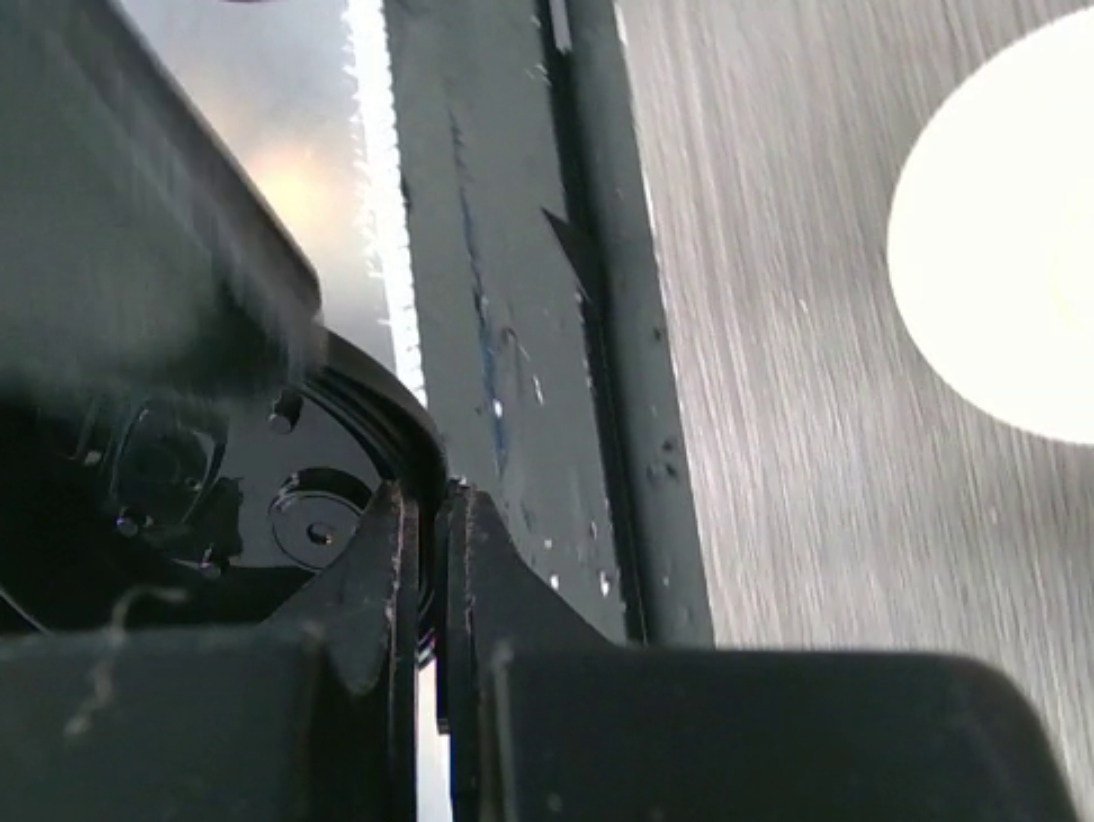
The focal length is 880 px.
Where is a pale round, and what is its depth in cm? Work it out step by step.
Position in the image: (1032, 215)
Edges: (1032, 34), (1032, 431)
Size in pixels = 431 - 34 = 397 px
True size ~ 8.5 cm
Distance = focal length * true size / size in pixels = 880 * 8.5 / 397 = 18.8 cm
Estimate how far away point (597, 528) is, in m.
0.39
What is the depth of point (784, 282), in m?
0.32
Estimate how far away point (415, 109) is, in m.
0.46
